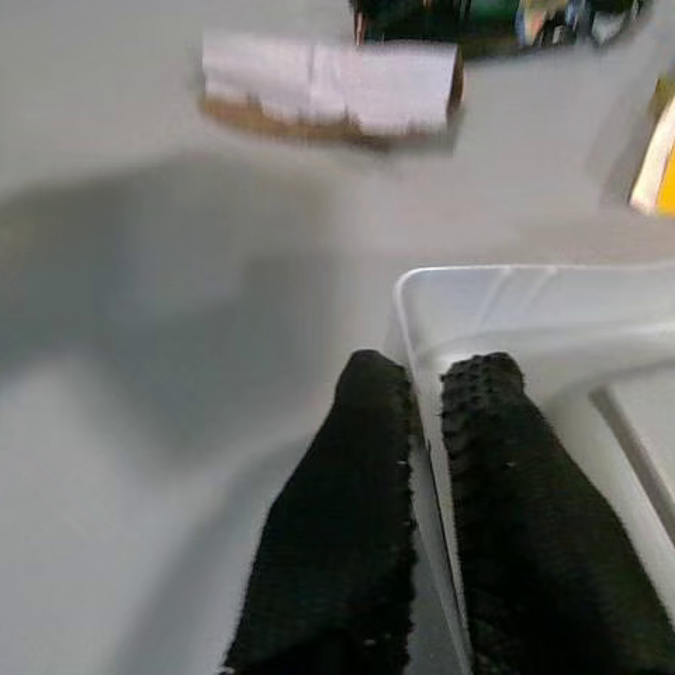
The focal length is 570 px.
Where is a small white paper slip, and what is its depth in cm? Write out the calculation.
Pixel: (393, 87)
Opposite edges: (326, 123), (330, 44)
Apparent span = √((330 - 326)² + (123 - 44)²) = 79 px
Actual span ≈ 2.6 cm
Distance from the camera = focal length × actual span / apparent span = 570 × 2.6 / 79 = 18.8 cm
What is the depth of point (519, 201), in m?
0.18
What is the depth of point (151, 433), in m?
0.13
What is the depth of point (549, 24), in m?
0.20
